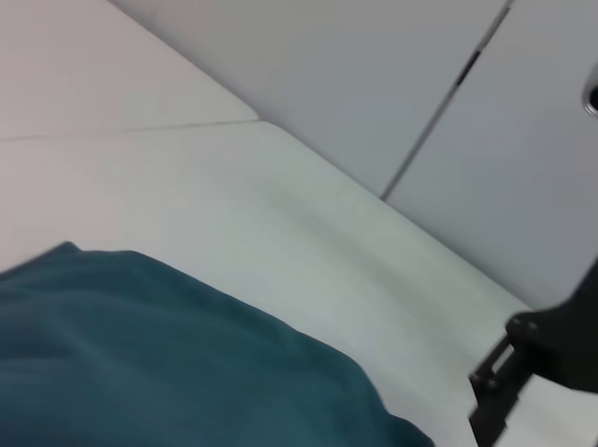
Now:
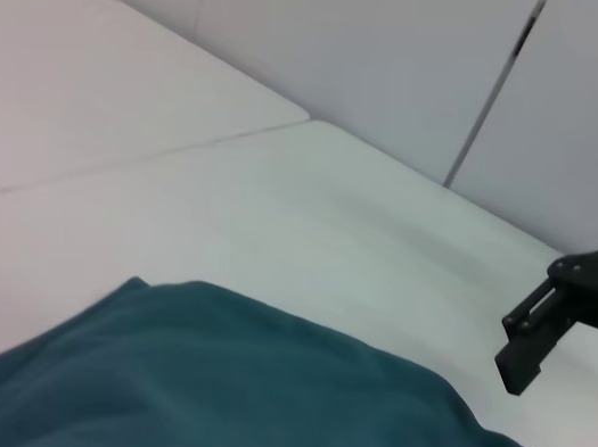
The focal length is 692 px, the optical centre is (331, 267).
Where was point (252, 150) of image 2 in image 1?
[198, 140]
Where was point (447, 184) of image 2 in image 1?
[384, 198]
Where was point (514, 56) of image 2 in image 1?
[457, 84]
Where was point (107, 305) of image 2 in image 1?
[39, 262]
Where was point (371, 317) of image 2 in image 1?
[297, 308]
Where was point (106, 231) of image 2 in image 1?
[44, 195]
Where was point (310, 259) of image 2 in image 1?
[244, 248]
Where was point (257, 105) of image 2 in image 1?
[208, 99]
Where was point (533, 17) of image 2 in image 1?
[478, 51]
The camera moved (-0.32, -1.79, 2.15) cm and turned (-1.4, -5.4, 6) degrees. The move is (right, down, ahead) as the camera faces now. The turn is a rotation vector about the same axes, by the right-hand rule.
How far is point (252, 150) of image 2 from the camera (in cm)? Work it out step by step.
In image 1: (198, 140)
Lens distortion: small
Without the rotation = (198, 140) rotated by (1.4, 5.4, -6) degrees = (251, 136)
Parallax in y = 136 - 150 = -14 px
Pixels from centre = 136 - 267 = -131 px
Depth = (focal length * move down - pixels from centre * move ahead) / parallax = (692 * (-1.79) - (-131) * 2.15) / (-14) = (-1238.68 - (-281.65)) / (-14) = -957.03 / (-14) = 68.4 cm
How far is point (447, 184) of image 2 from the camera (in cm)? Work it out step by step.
In image 1: (384, 198)
Lens distortion: small
Without the rotation = (384, 198) rotated by (1.4, 5.4, -6) degrees = (442, 171)
Parallax in y = 171 - 184 = -13 px
Pixels from centre = 171 - 267 = -96 px
Depth = (focal length * move down - pixels from centre * move ahead) / parallax = (692 * (-1.79) - (-96) * 2.15) / (-13) = (-1238.68 - (-206.4)) / (-13) = -1032.28 / (-13) = 79.4 cm
